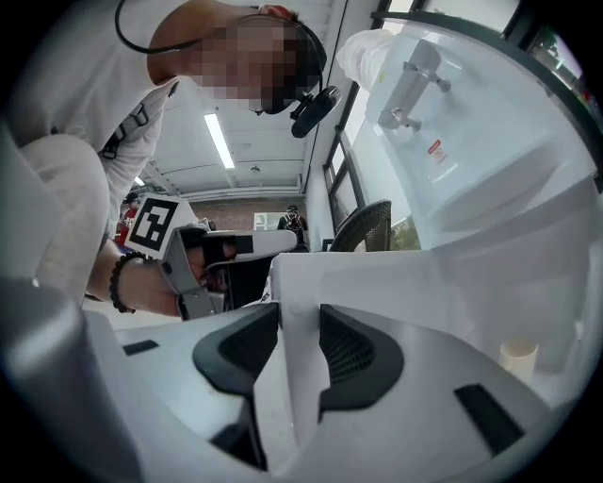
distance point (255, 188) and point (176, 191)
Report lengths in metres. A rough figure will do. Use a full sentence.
Measured in 3D, the distance from point (255, 188) to point (176, 191) is 2.5 m.
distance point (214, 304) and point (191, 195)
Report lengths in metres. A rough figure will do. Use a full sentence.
Measured in 3D, the distance from point (214, 304) to point (191, 195) is 4.4 m.
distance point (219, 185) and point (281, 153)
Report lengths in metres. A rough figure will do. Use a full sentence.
Measured in 3D, the distance from point (219, 185) to point (281, 153) is 1.9 m.
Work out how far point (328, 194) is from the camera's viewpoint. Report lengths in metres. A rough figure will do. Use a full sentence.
The distance from the camera to point (328, 194) comes out to 2.6 m.
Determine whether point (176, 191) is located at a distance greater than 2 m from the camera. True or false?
true
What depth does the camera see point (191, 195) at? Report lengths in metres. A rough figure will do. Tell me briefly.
The camera sees point (191, 195) at a depth of 3.2 m.
